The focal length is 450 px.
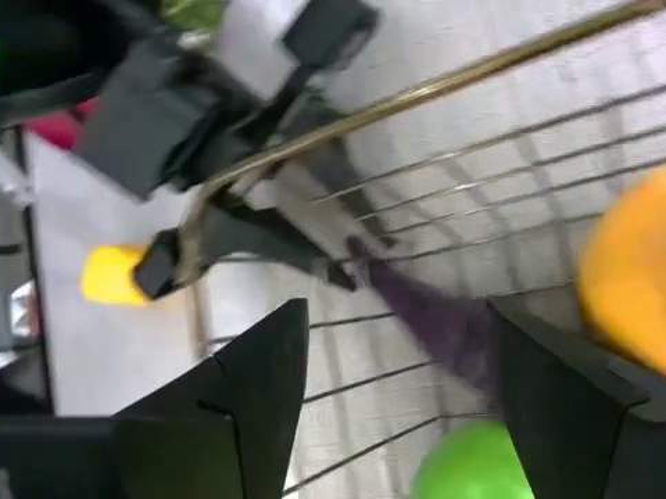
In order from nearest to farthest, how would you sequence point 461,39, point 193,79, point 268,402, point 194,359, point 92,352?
1. point 268,402
2. point 193,79
3. point 461,39
4. point 194,359
5. point 92,352

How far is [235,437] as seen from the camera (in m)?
0.060

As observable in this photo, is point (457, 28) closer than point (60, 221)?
Yes

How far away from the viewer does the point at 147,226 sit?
0.372 metres

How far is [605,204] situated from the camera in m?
0.193

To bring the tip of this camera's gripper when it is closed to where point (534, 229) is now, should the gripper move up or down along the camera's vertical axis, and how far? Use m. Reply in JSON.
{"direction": "up", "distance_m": 0.027}

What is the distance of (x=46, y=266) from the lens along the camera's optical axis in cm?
45.6

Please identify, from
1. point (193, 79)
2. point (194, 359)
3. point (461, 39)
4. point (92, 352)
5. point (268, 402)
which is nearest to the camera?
point (268, 402)

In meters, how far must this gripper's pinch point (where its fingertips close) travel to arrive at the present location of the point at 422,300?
0.125

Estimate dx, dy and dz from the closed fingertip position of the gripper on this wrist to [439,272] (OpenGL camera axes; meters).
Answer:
(0.039, 0.006, -0.127)

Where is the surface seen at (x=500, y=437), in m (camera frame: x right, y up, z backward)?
(0.061, -0.068, -0.160)

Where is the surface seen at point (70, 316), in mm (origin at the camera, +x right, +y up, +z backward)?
(-241, -62, -429)

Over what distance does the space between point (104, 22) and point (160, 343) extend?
0.234m

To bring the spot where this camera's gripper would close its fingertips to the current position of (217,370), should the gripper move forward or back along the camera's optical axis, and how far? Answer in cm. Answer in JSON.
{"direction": "back", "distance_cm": 3.8}

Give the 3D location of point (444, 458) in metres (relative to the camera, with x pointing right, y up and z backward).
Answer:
(0.042, -0.078, -0.166)

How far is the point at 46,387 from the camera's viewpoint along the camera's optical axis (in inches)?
17.42

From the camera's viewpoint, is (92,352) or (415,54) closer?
(415,54)

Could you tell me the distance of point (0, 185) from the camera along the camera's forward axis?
466 millimetres

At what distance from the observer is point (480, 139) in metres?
0.226

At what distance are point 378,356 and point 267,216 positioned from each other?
0.327ft

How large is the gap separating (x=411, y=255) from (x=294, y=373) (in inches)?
6.43

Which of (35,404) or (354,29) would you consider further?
(35,404)

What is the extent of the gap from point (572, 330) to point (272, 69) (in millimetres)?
243

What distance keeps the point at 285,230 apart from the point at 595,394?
180 mm

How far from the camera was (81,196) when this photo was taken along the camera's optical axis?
429 mm

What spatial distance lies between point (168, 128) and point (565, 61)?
0.590 feet

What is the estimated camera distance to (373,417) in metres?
0.252
